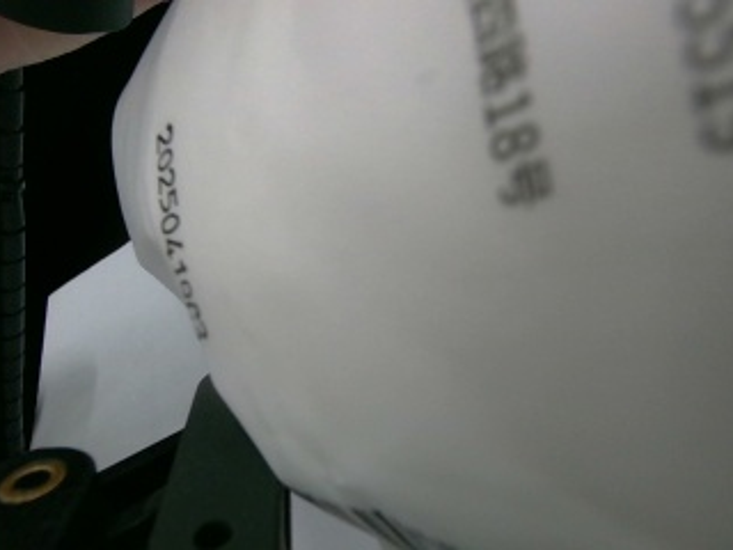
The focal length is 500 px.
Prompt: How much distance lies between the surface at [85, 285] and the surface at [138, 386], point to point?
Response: Estimated: 15.6 cm.

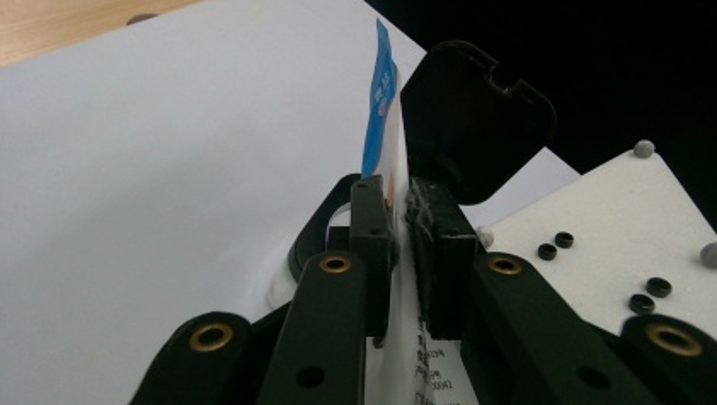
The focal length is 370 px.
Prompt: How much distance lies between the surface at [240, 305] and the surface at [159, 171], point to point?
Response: Estimated: 11.0 cm.

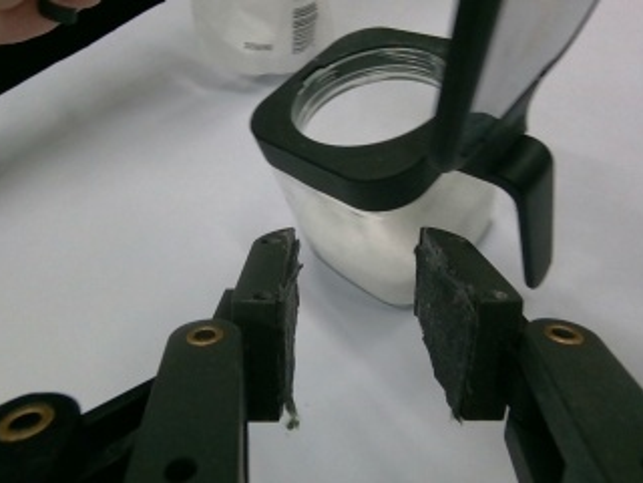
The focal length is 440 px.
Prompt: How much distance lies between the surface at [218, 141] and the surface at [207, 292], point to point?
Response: Estimated: 12.5 cm.

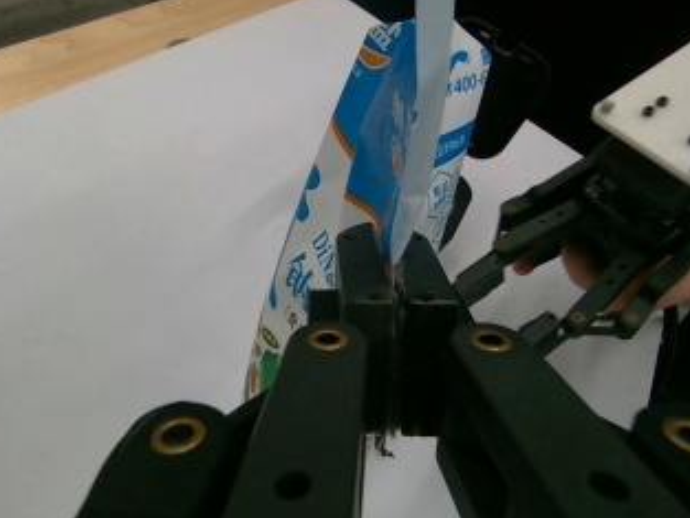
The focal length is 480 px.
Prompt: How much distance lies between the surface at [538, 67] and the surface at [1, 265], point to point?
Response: Estimated: 34.1 cm.

